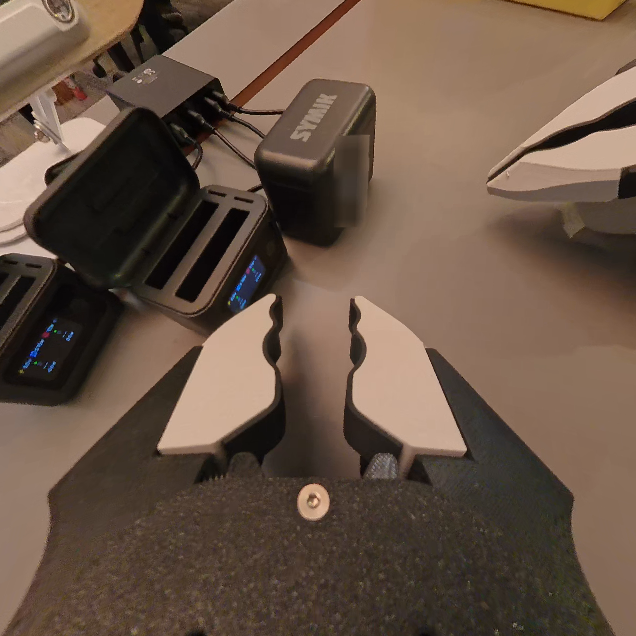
How far away from the viewer does pixel x=122, y=420 sit? 6.7cm.
Which is at a greater distance from the camera, pixel x=352, y=16 or pixel x=295, y=237? Pixel x=352, y=16.
What distance separates pixel x=232, y=121 from the camera? 25.5cm.
Find the distance between pixel x=506, y=231 and the camera. 16.8cm.
How far does the camera sit from pixel x=83, y=388? 16.8cm.
Guess how far pixel x=187, y=407 is from the lens. 7.0cm.
Find the real distance, not the image one, between pixel x=187, y=407 and pixel x=506, y=231. 19.8cm.
